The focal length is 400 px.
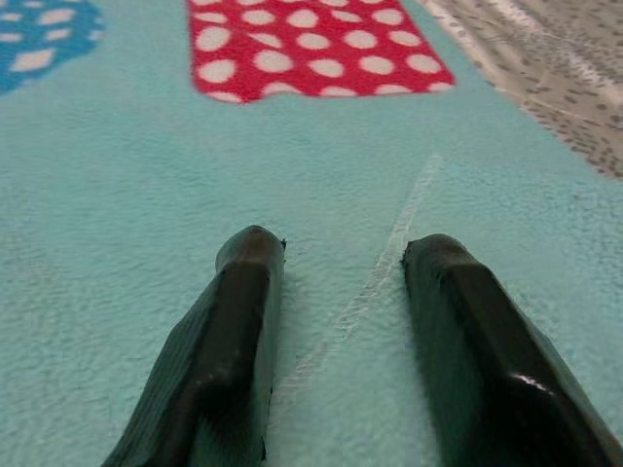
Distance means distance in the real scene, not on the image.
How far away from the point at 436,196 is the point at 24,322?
4.69 inches

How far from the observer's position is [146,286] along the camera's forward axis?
0.105 m

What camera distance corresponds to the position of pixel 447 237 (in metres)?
0.095

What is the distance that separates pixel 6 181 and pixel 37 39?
0.087 meters

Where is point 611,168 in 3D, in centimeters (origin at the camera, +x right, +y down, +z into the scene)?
(9.9, -2.0, 12.9)

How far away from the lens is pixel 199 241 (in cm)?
11.5

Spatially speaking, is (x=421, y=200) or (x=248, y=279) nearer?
(x=248, y=279)

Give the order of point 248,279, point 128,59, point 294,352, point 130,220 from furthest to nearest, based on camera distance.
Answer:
point 128,59, point 130,220, point 294,352, point 248,279

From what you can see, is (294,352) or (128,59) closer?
(294,352)

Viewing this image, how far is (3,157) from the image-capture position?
11.9 centimetres

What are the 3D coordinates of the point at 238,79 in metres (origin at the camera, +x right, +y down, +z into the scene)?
(-0.029, -0.060, 0.156)

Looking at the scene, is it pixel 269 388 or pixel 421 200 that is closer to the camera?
pixel 269 388

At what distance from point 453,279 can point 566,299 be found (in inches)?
2.01

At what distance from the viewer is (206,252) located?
0.112 meters

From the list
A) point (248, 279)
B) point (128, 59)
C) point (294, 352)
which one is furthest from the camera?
point (128, 59)

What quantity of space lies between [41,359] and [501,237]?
0.125m

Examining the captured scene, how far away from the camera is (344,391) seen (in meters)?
0.087

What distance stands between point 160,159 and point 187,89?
3.9 cm

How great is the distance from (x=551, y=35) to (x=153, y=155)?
0.238 m

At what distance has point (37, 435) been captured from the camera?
79 mm

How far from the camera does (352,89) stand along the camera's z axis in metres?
0.158

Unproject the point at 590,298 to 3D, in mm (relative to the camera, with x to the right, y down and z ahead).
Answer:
(72, 18, 102)

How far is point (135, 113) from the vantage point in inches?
5.39
